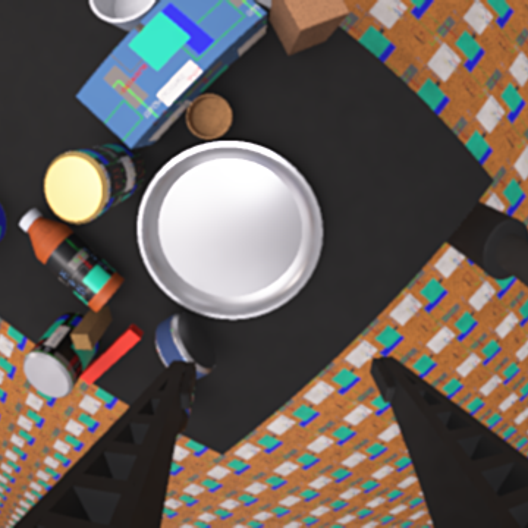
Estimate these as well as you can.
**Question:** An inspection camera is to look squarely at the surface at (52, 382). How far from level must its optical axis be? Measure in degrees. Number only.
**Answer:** 90

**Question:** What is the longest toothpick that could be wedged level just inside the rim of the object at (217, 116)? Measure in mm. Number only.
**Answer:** 44

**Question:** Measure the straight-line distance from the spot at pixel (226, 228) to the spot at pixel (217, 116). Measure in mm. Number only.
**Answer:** 129

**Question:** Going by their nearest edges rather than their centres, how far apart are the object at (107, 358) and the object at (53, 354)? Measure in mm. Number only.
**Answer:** 10

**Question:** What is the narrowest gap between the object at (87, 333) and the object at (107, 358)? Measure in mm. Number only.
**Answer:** 25

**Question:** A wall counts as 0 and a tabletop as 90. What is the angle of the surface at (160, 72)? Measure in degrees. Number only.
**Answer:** 90

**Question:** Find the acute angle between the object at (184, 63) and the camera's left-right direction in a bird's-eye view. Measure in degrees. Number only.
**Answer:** 43

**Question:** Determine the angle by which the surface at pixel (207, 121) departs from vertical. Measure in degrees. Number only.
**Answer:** 90

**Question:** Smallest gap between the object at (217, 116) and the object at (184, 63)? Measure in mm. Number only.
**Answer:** 5

